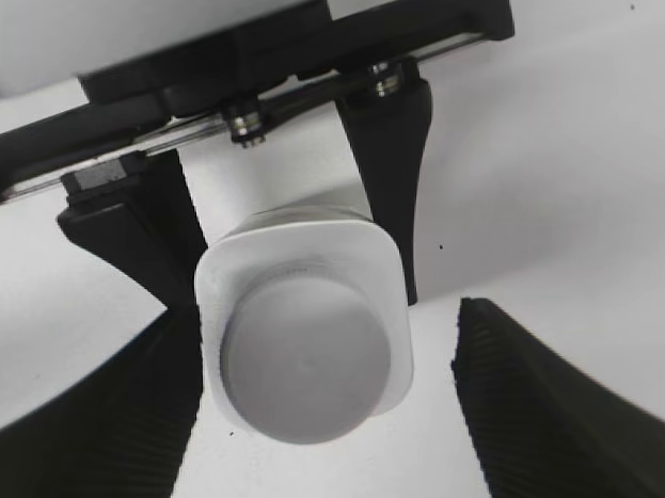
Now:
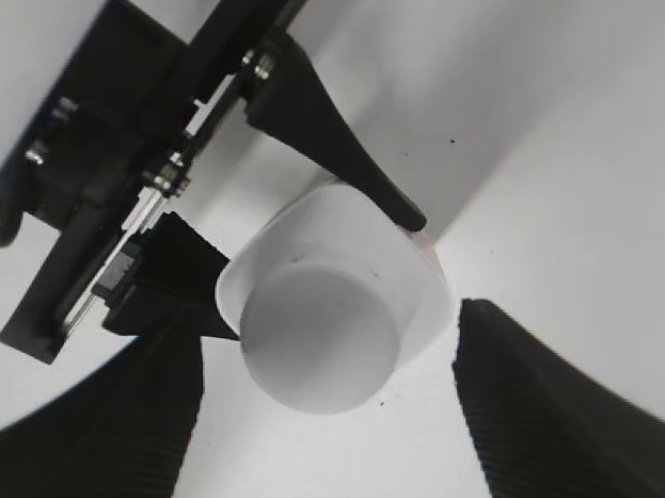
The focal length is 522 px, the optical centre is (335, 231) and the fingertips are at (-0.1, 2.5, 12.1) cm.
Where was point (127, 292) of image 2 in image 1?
[109, 206]
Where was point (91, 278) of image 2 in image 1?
[70, 163]
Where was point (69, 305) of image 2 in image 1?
[31, 174]
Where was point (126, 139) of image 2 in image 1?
[241, 72]
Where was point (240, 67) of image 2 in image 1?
[368, 72]
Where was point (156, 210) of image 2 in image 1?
[178, 143]
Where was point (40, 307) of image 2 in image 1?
[5, 157]
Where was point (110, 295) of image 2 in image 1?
[77, 194]
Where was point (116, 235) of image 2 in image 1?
[127, 141]
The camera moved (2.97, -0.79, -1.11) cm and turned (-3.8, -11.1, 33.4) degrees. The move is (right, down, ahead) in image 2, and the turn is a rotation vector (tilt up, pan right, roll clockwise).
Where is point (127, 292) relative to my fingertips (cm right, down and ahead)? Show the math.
Match in image 1: (109, 206)
Lens distortion: small
Corrected for the turn = (109, 206) rotated by (3.8, 11.1, -33.4) degrees = (229, 269)
Shift in x = 229 - 127 = 102 px
Pixels from centre = 229 - 335 = -106 px
Depth = (focal length · move right - pixels from centre · move ahead) / shift = (522 · 2.97 - (-106) · (-1.11)) / 102 = (1550.34 - 117.66) / 102 = 1432.68 / 102 = 14.0 cm
Right of the camera = (x - centre x) · depth / focal length = (127 - 335) · 14.0 / 522 = -5.6 cm
Down from the camera = (y - centre y) · depth / focal length = (292 - 231) · 14.0 / 522 = 1.6 cm
Offset = (right, down, depth) - fingertips = (-5.6, 1.6, 14.0) - (-0.1, 2.5, 12.1) = (-5.5, -0.9, 1.9) cm
If I closed now, would that point be between the fingertips? no
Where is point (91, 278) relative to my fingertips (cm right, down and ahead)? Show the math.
Match in image 1: (70, 163)
Lens distortion: small
Corrected for the turn = (70, 163) rotated by (3.8, 11.1, -33.4) degrees = (178, 255)
Shift in x = 178 - 91 = 87 px
Pixels from centre = 178 - 335 = -157 px
Depth = (focal length · move right - pixels from centre · move ahead) / shift = (522 · 2.97 - (-157) · (-1.11)) / 87 = (1550.34 - 174.27) / 87 = 1376.07 / 87 = 15.8 cm
Right of the camera = (x - centre x) · depth / focal length = (91 - 335) · 15.8 / 522 = -7.4 cm
Down from the camera = (y - centre y) · depth / focal length = (278 - 231) · 15.8 / 522 = 1.4 cm
Offset = (right, down, depth) - fingertips = (-7.4, 1.4, 15.8) - (-0.1, 2.5, 12.1) = (-7.3, -1.1, 3.7) cm
If I closed now, would that point be between the fingertips? no
